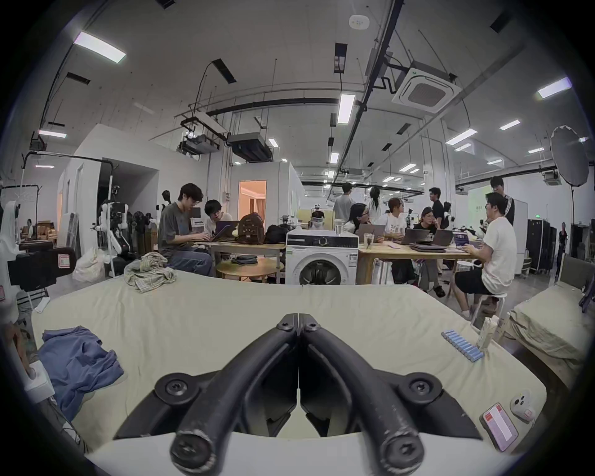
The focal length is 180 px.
- the spot at [295, 240] z distance from camera: 140 cm
- the spot at [388, 233] camera distance: 210 cm
- lens-to-spot at [334, 107] distance: 524 cm
- sensor-to-spot at [409, 254] distance: 125 cm
